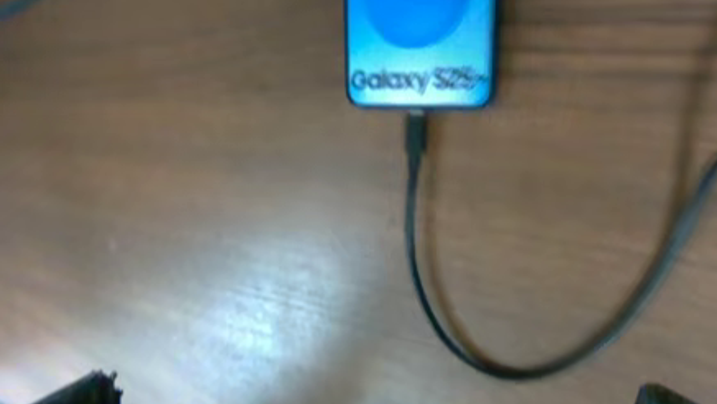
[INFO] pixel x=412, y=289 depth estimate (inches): 10.9
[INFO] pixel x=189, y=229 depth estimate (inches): 15.1
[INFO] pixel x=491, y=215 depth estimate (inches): 9.6
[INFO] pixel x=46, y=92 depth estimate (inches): 19.0
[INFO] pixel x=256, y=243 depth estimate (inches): 13.5
